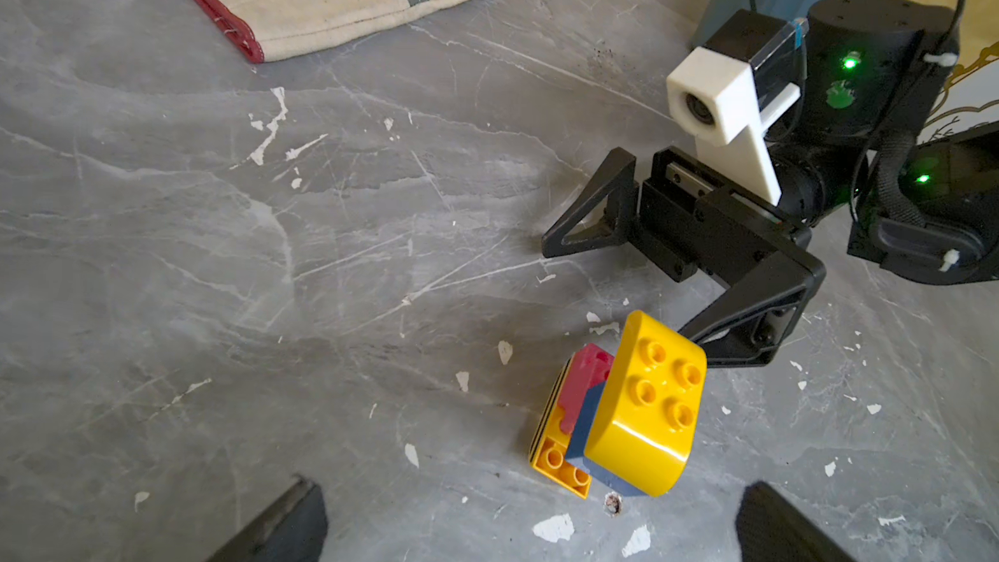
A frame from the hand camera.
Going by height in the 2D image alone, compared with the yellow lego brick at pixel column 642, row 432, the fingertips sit lower.
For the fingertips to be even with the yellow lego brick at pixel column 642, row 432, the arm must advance 5.4 centimeters.
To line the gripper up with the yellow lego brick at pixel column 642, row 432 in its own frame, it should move 4.4 centimeters right and 3.7 centimeters down.
